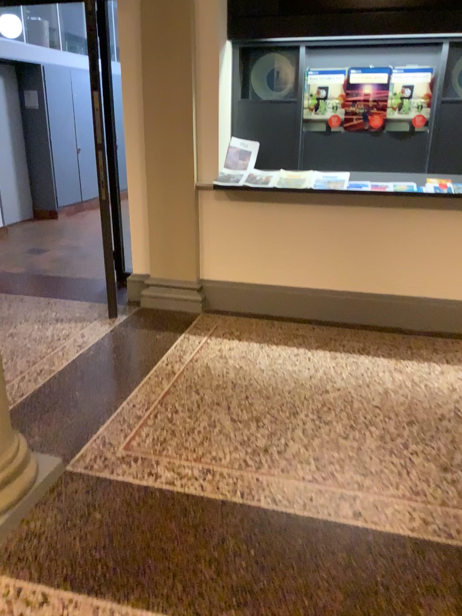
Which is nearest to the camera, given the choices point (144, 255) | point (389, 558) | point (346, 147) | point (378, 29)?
point (389, 558)

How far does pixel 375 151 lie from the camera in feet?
12.3

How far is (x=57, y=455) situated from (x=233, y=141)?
2649 mm

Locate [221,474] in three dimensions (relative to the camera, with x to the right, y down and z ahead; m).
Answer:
(-0.04, 0.73, 2.16)

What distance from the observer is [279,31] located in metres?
3.66

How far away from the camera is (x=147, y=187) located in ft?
12.7

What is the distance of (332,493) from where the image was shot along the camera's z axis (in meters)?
2.05

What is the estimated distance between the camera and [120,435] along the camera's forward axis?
7.89 feet

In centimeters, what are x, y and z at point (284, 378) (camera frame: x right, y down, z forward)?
(31, 44, 297)

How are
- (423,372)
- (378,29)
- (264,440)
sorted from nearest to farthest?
(264,440), (423,372), (378,29)

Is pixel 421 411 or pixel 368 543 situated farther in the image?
pixel 421 411

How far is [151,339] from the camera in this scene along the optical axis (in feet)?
11.3

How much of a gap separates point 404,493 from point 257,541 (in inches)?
25.6

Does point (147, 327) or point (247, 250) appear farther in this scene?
point (247, 250)

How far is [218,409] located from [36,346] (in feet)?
4.60

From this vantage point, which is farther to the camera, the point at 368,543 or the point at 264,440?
the point at 264,440

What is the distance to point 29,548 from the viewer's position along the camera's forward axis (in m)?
1.78

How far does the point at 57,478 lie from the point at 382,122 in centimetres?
313

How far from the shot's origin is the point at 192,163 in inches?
148

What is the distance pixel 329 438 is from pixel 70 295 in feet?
8.61

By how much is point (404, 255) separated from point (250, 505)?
2.29 meters

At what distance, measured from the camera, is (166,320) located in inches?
150

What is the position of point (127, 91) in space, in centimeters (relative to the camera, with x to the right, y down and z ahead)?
(-75, -153, 372)
